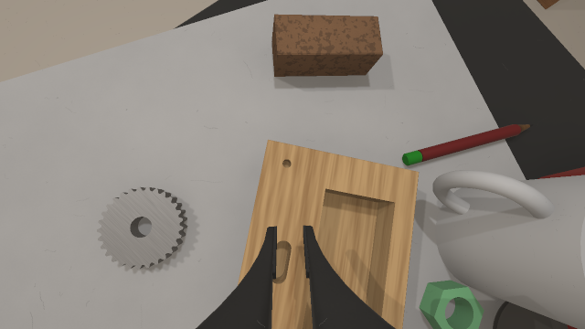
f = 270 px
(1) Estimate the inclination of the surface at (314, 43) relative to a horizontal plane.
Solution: 0°
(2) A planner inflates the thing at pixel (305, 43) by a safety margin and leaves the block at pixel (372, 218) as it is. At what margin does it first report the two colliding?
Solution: 5.7 cm
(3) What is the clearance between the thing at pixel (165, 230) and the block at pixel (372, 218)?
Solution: 4.1 cm
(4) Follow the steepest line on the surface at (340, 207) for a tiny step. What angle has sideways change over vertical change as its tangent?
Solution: 90°
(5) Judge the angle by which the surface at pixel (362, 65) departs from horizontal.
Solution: 90°
